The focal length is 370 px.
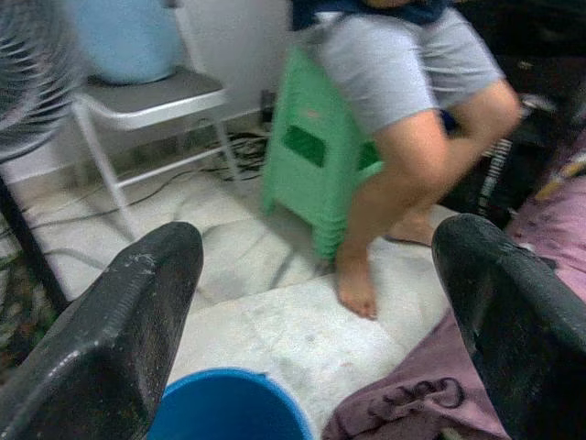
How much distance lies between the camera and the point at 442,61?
33.72 inches

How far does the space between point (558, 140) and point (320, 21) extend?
0.845 m

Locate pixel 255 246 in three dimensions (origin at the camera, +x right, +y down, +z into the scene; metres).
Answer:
(-0.120, 0.079, 1.117)

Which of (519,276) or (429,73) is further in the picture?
(429,73)

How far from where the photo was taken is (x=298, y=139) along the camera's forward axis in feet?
3.393

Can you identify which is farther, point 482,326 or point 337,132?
point 337,132

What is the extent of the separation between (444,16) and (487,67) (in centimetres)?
15.3

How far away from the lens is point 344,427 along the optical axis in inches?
27.14

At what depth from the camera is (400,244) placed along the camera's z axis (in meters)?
1.180

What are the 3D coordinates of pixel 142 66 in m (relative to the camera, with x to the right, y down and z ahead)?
(-0.419, -0.416, 1.014)

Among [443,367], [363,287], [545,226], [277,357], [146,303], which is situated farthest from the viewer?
[363,287]

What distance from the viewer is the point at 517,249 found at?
7.7 cm

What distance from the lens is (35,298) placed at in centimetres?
79.3

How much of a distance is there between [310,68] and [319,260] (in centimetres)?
52.5

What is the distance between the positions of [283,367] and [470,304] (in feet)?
2.764

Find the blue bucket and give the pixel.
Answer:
(229, 409)

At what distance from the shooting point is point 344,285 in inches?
39.50

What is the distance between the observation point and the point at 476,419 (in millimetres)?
434
